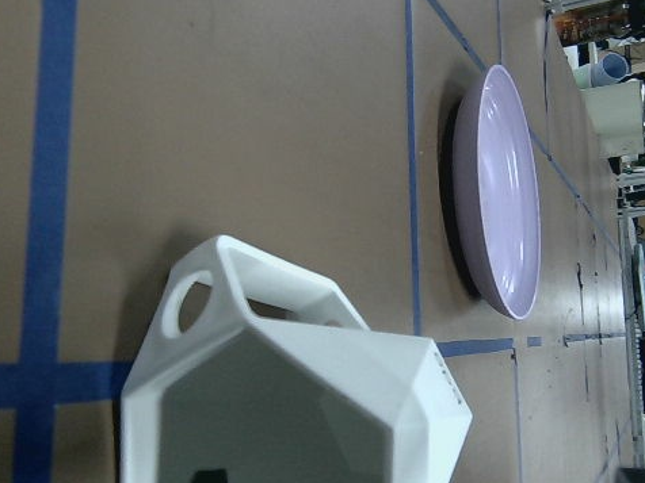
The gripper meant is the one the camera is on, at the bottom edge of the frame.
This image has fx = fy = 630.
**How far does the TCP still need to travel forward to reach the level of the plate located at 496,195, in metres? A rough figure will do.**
Approximately 0.39 metres.

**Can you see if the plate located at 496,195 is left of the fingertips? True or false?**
false

